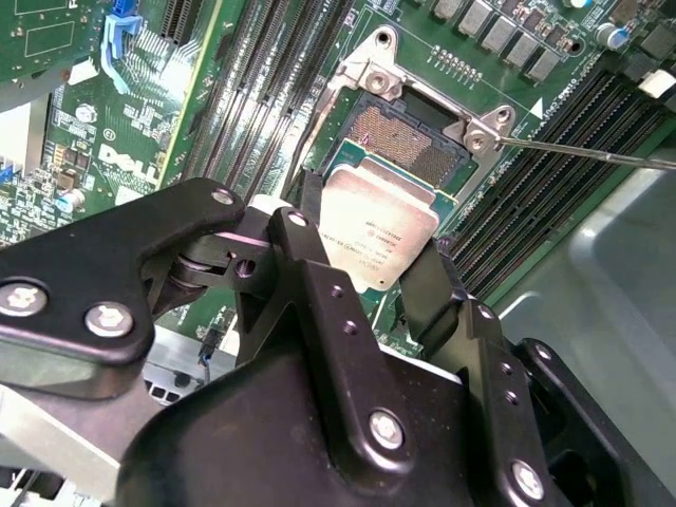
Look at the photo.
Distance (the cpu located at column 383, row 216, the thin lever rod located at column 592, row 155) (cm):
6.5
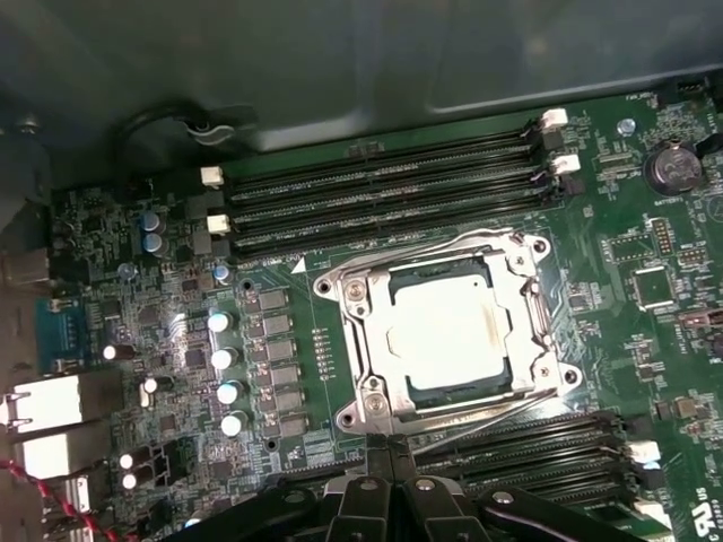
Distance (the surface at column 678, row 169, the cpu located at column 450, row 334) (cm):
12.4
